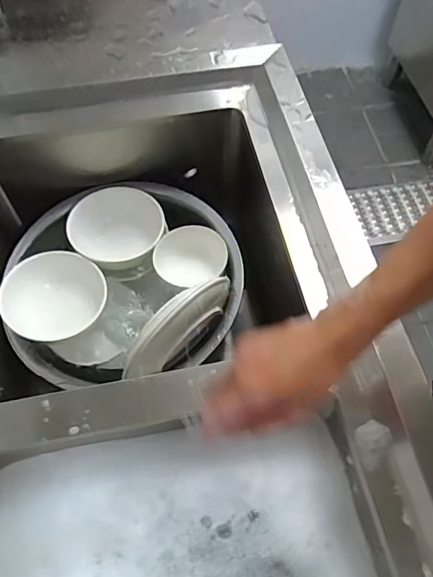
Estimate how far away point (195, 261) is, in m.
0.708
